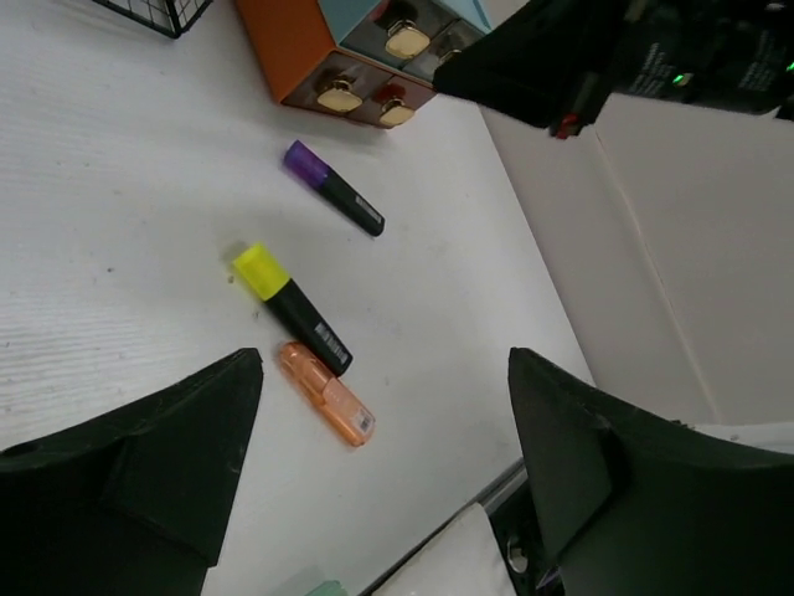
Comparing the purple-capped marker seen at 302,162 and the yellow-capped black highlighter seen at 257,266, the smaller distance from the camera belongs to the yellow-capped black highlighter.
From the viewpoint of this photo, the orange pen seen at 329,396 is 31 cm away.
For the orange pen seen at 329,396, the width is 2 cm.
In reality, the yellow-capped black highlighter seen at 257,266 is 2 cm wide.
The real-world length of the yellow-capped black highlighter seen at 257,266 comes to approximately 10 cm.
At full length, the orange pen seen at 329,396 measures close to 8 cm.
